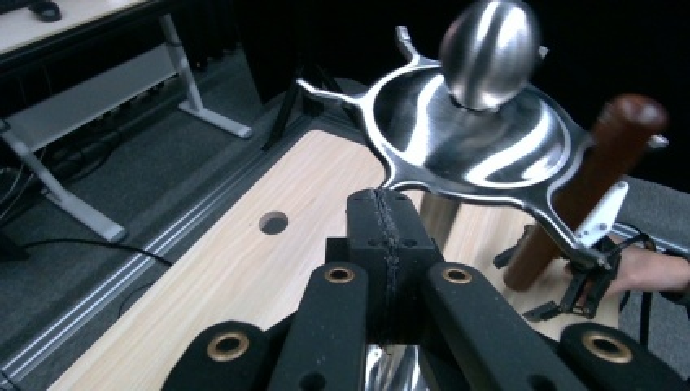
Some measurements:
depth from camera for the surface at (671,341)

Around 1.082 m.

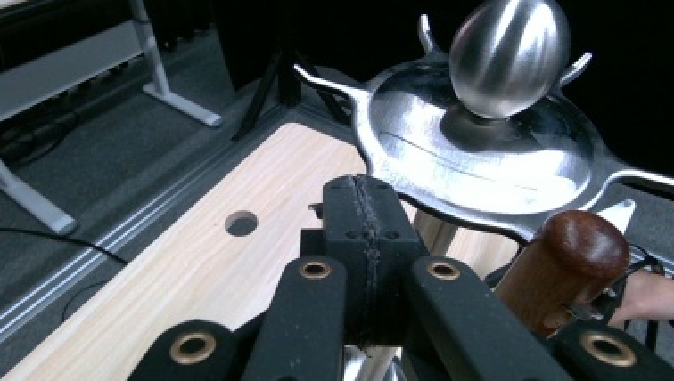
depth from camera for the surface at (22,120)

Around 1.682 m.

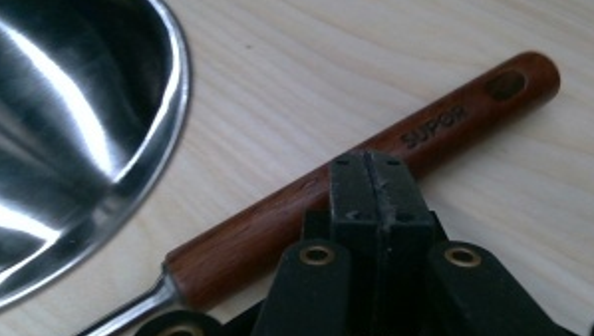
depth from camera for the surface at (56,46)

Around 0.153 m.

